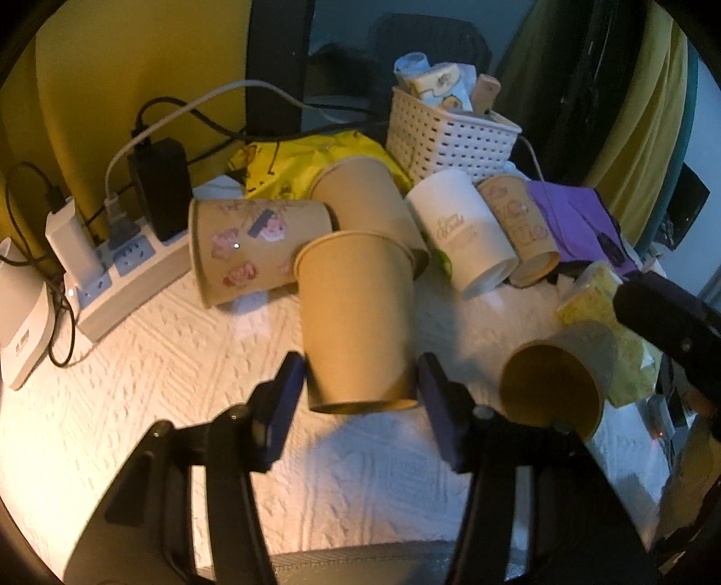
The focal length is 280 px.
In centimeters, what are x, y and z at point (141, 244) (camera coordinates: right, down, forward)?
(-16.6, -3.6, 16.1)

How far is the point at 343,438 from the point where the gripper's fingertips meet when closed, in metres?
0.045

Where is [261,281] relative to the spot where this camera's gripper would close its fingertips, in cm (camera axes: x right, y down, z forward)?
(-5.6, -4.1, 2.4)

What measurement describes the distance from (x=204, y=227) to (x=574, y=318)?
268mm

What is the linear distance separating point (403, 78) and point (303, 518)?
31.3cm

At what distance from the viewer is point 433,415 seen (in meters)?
0.091

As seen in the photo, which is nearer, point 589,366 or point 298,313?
point 589,366

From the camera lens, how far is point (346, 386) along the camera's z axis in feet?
0.351

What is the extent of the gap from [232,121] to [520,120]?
900mm

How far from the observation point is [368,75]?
0.301 m

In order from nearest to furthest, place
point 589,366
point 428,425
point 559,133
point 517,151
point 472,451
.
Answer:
point 472,451 < point 589,366 < point 428,425 < point 559,133 < point 517,151

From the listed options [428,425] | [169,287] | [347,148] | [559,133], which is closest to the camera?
[428,425]

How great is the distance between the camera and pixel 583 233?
250 mm

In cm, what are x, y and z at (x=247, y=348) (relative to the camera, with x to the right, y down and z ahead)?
(-6.9, 3.5, 15.8)

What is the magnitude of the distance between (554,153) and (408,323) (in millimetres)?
874

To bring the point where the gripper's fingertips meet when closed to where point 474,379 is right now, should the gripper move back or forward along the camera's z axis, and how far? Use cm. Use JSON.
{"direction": "forward", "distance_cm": 3.3}

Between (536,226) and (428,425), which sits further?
(536,226)

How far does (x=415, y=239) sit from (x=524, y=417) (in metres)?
0.135

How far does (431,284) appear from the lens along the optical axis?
0.209m

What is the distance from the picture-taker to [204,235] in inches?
5.04

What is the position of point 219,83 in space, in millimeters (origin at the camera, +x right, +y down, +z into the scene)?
(-106, -160, 146)

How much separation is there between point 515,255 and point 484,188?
79 mm

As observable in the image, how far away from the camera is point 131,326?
0.148 metres

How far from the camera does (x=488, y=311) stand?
7.93 inches

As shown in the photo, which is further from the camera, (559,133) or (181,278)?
(559,133)

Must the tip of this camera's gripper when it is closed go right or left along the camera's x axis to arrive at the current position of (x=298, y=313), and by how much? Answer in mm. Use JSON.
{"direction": "left", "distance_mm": 39}

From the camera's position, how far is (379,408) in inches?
5.24
